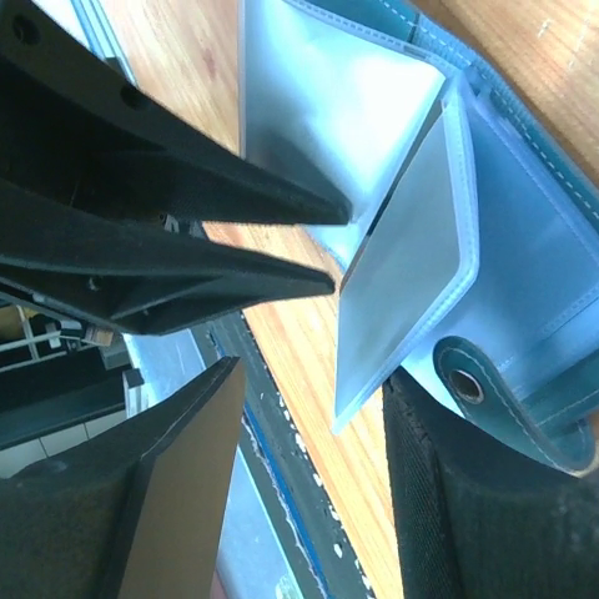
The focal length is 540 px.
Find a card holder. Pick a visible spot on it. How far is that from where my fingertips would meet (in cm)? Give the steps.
Where the fingertips would meet: at (307, 367), depth ≈ 14.9 cm
Card holder: at (545, 315), depth ≈ 12.6 cm
Forward = object depth - fingertip depth = 12.6 - 14.9 = -2.3 cm
Right of the fingertips ≈ 5.7 cm
Down from the fingertips ≈ -1.5 cm
Straight-line distance = √(forward² + right² + down²) = √((-2.3)² + 5.7² + (-1.5)²) = 6.3 cm
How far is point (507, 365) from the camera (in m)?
0.140
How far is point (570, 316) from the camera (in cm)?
12.0
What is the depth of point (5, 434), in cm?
388.5
